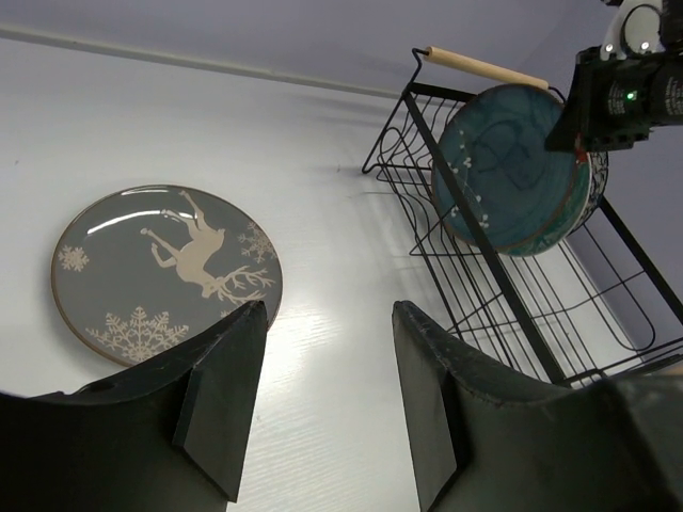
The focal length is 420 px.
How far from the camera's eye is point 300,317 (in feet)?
1.500

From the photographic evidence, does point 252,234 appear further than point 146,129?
No

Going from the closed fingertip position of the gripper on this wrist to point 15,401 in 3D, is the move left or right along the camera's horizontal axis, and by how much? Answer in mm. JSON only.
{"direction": "left", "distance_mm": 27}

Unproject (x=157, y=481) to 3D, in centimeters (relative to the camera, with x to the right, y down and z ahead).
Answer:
(-3.1, 3.6, 6.8)

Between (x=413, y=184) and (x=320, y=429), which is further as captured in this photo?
(x=413, y=184)

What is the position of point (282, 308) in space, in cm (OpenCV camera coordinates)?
(-6.7, 5.1, 45.3)

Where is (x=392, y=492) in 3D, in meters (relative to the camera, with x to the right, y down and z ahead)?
(0.046, 0.220, 0.397)

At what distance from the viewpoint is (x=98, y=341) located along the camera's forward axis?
0.347 meters

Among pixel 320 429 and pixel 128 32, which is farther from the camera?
pixel 128 32

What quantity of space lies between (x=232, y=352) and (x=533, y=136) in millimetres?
511

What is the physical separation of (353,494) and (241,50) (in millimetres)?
636

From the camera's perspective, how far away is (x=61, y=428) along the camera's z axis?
47 millimetres

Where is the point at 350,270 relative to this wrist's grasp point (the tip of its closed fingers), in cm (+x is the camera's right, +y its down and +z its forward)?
(1.3, -0.6, 37.6)

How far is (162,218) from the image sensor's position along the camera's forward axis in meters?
0.435

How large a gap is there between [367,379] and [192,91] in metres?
0.455

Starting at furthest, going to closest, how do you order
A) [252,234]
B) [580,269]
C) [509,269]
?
1. [580,269]
2. [509,269]
3. [252,234]

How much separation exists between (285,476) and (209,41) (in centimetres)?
60.2

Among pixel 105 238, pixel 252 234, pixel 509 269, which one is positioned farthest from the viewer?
pixel 509 269

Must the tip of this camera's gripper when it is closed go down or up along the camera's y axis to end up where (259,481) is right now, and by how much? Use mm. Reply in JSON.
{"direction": "down", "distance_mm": 170}

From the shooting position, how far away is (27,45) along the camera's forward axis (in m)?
0.502

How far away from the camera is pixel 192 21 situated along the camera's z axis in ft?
1.941

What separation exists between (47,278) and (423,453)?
390 mm

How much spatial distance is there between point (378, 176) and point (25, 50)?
47.9cm

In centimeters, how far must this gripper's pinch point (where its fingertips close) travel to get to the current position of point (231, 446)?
5.8

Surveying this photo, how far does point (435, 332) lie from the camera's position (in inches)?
4.28

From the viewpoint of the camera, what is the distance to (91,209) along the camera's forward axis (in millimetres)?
402

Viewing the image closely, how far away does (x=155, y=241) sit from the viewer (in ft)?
1.374
